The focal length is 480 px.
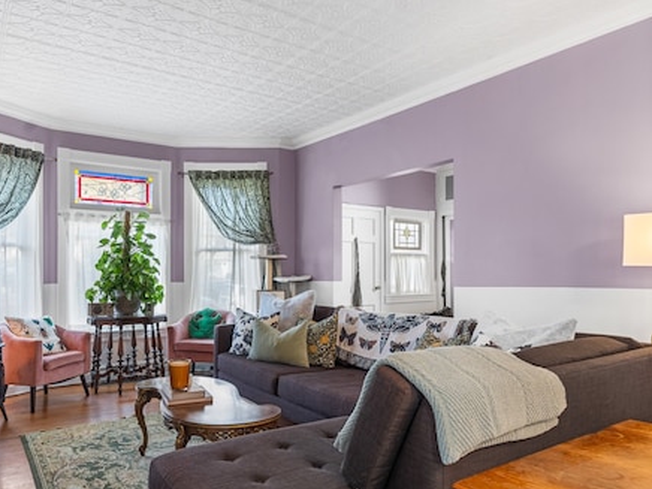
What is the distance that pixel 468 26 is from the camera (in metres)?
3.44

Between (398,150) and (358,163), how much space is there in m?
0.56

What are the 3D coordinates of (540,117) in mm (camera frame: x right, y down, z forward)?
(1502, -891, 3722)

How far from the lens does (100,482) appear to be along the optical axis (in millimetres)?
2517

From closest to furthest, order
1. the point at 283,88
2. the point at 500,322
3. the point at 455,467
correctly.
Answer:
the point at 455,467, the point at 500,322, the point at 283,88

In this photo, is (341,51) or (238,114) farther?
(238,114)

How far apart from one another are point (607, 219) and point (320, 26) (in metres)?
2.24

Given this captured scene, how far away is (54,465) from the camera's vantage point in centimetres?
272

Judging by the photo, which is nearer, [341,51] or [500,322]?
[500,322]

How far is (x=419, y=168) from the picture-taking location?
470 cm

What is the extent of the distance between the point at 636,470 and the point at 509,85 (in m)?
3.10

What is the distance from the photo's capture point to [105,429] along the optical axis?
3.36 metres

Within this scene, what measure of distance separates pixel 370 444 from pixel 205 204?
4.67 metres

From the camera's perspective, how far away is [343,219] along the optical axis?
6.30m

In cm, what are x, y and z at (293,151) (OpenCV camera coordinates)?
(-43, -115, 615)

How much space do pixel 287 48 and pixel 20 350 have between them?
3.25m

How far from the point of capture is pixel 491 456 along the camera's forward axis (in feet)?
4.85

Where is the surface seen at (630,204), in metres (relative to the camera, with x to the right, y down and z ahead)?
(1.85, -0.24, 3.26)

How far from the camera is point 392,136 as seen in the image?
192 inches

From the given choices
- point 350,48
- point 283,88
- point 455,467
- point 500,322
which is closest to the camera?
point 455,467

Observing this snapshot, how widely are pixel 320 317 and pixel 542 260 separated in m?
1.83

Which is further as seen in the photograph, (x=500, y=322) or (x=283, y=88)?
(x=283, y=88)

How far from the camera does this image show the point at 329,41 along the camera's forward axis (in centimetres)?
354
